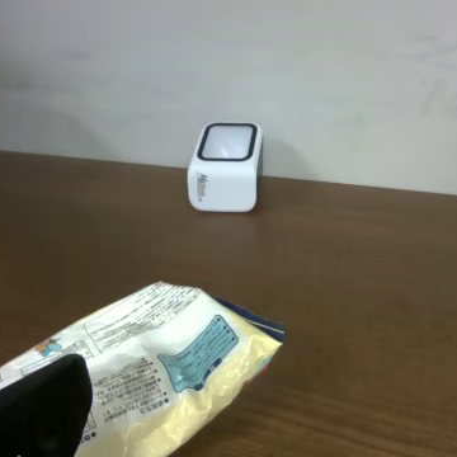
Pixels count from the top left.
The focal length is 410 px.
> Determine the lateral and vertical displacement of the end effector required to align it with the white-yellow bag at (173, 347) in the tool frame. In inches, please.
left 3.3, down 5.1
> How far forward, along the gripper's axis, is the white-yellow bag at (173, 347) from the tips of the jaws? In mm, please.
161
